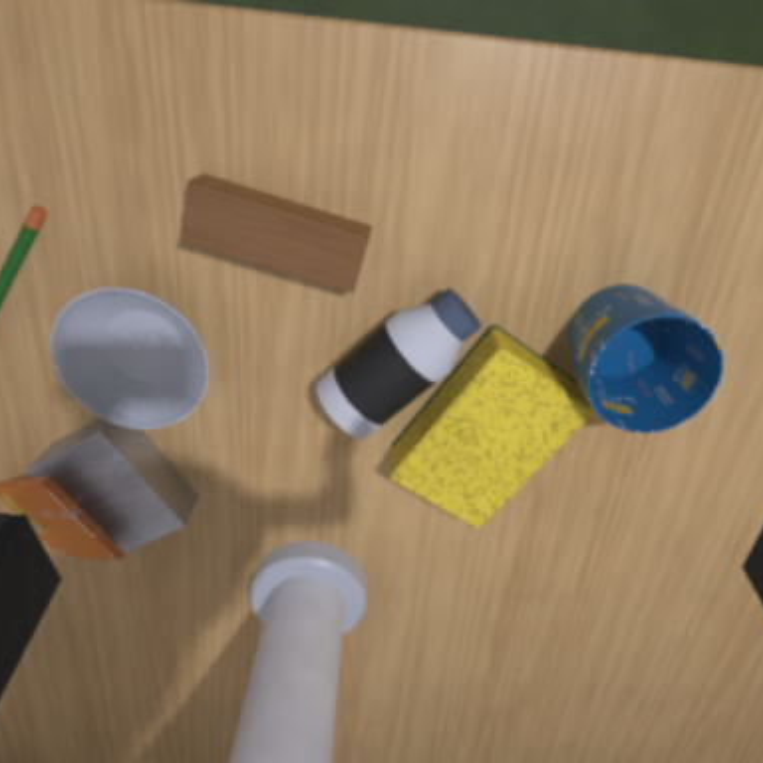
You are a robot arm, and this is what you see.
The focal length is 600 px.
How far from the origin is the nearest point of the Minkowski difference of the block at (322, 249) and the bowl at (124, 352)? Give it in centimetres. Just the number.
3.8

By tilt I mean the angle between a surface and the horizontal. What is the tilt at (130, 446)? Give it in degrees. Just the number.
89

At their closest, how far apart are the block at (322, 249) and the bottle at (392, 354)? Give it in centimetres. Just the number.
2.7

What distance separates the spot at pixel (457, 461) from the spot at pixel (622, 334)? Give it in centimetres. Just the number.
13.0

